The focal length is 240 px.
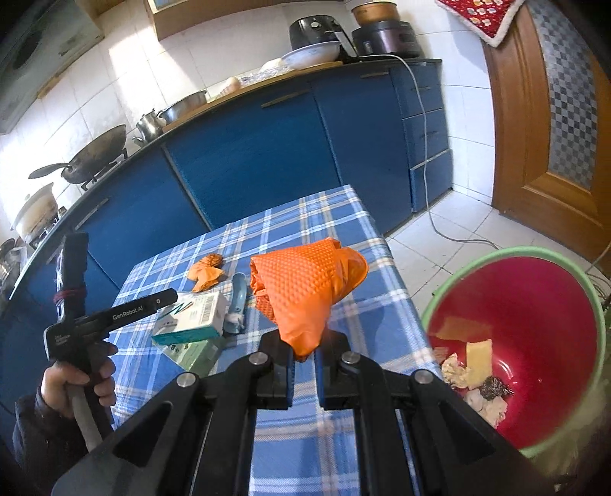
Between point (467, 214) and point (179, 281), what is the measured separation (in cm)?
128.2

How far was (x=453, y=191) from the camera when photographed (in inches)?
46.01

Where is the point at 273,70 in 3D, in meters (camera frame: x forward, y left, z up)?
(0.586, 0.096, 0.591)

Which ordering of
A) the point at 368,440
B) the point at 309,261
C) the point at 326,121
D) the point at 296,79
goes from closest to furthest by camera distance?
the point at 368,440, the point at 309,261, the point at 296,79, the point at 326,121

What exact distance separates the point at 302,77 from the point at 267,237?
21.57 inches

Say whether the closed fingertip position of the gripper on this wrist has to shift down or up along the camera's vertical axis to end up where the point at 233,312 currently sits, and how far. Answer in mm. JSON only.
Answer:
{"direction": "down", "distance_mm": 31}

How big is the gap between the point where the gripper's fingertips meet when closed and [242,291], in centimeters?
16.4

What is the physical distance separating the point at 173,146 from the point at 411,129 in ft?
3.024

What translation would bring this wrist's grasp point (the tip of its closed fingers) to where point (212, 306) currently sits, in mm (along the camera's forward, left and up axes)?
(93, 93, -18)

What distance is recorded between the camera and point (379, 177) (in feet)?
2.910

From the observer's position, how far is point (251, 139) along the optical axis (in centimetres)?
60.3

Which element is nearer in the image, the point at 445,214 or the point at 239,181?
the point at 239,181

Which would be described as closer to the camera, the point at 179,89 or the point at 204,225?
the point at 204,225

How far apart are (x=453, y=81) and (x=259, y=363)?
52.49 inches

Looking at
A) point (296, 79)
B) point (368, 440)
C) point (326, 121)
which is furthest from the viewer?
point (326, 121)

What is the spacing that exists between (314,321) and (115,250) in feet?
2.378

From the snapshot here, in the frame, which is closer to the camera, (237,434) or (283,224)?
(237,434)

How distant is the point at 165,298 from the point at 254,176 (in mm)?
505

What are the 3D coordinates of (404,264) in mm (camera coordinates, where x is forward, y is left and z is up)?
(941, -437, -54)

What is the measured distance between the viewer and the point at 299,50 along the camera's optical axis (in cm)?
54.0

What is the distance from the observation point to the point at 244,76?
0.879 meters

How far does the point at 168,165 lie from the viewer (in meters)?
0.526

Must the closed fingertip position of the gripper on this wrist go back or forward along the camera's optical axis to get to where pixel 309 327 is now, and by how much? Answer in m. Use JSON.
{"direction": "back", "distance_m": 0.039}

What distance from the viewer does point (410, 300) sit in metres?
0.200

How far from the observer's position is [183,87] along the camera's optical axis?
0.778 metres

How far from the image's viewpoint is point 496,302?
25.3cm

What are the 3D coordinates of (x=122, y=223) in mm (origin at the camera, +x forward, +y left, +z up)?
(523, 519, 82)
